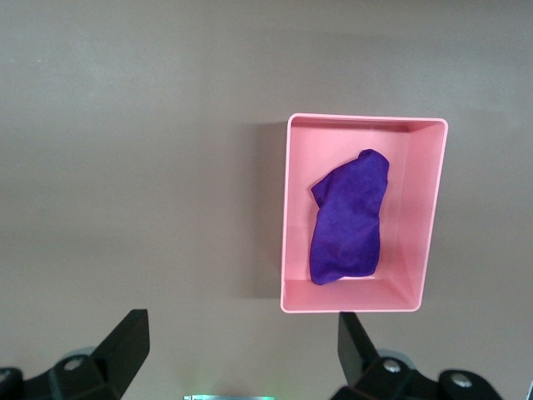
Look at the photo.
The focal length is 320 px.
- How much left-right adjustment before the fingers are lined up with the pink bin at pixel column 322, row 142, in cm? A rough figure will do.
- right 11 centimeters
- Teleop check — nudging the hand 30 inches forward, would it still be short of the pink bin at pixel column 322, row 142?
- no
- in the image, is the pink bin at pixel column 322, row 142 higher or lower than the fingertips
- higher
